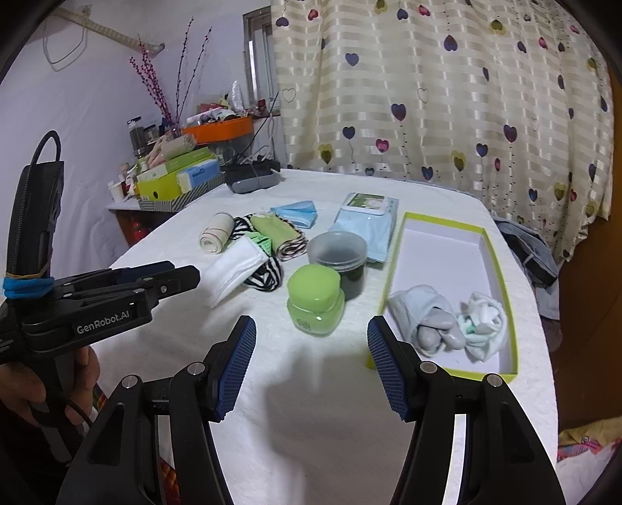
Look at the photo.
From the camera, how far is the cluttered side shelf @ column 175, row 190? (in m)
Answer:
That's 0.647 metres.
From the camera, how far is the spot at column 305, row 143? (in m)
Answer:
That's 0.753 metres.
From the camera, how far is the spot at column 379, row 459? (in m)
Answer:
That's 0.133 metres.
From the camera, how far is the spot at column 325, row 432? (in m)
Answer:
That's 0.160 metres.
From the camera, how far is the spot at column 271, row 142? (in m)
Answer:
That's 0.913 metres.
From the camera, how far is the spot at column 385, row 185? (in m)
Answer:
That's 0.585 metres.
